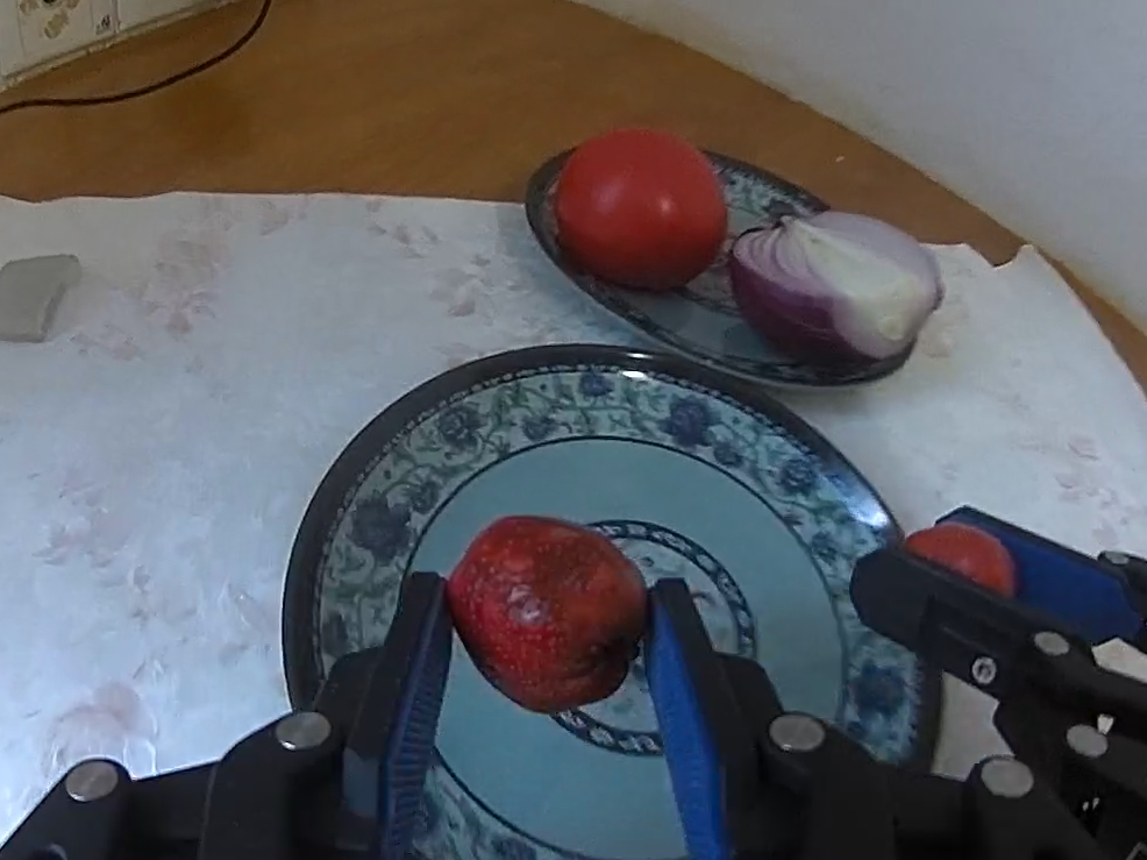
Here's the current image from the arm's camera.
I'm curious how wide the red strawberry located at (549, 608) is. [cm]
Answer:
Approximately 3.3 centimetres
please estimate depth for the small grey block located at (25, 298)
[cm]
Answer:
Approximately 20.9 centimetres
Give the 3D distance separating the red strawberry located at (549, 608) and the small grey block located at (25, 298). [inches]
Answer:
Approximately 8.9 inches
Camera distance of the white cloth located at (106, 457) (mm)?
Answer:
Approximately 183 millimetres
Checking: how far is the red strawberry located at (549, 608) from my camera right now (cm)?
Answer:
Approximately 10.4 centimetres
